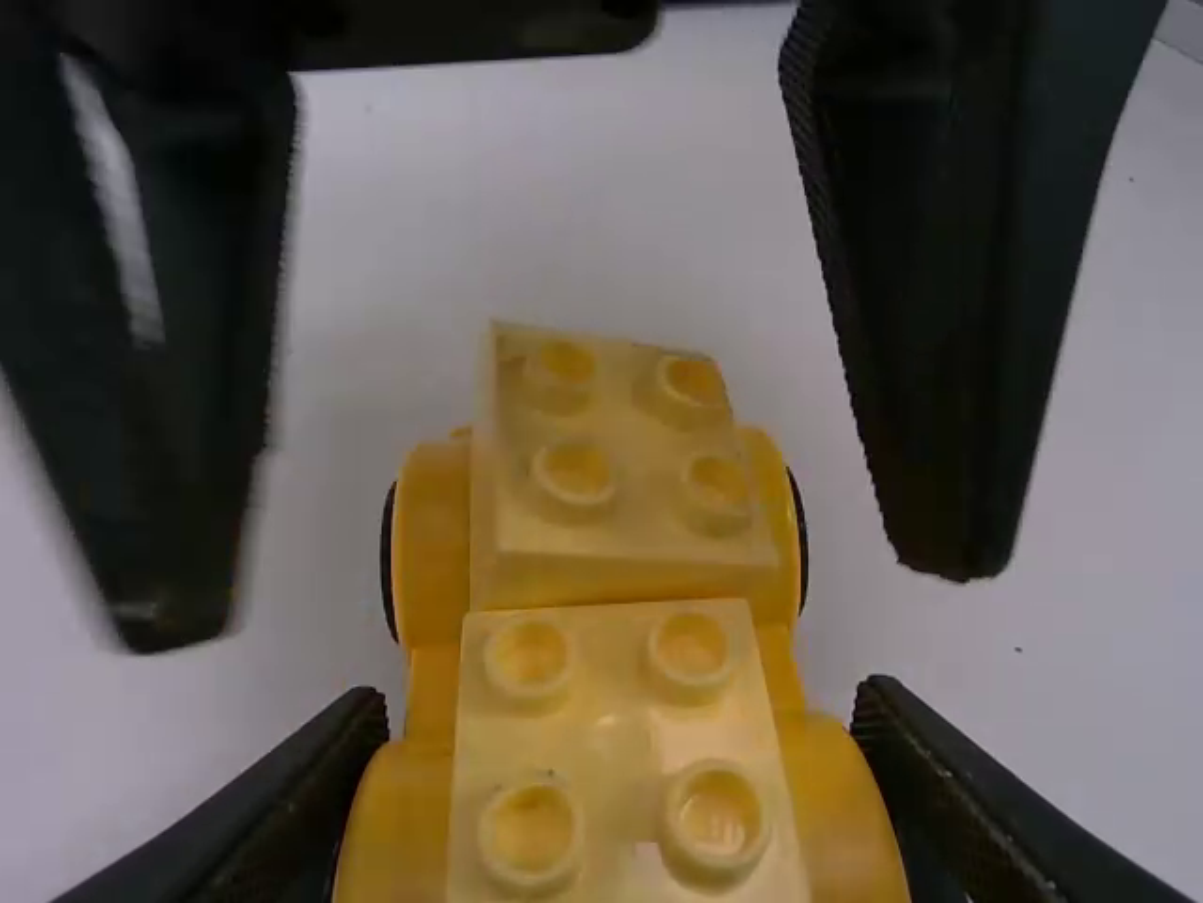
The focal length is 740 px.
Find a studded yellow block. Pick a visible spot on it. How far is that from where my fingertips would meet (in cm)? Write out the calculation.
Where the fingertips would meet: pixel (621, 725), depth ~ 9.5 cm
Studded yellow block: pixel (615, 493), depth ~ 8.7 cm
Ahead = object depth - fingertip depth = 8.7 - 9.5 = -0.8 cm
Right of the fingertips ~ -0.1 cm
Down from the fingertips ~ -3.0 cm
Total distance = sqrt(ahead**2 + right**2 + down**2) = sqrt((-0.8)**2 + (-0.1)**2 + (-3.0)**2) = 3.1 cm
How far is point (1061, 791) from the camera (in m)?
0.106
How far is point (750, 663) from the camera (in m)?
0.080
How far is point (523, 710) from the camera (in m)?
0.074
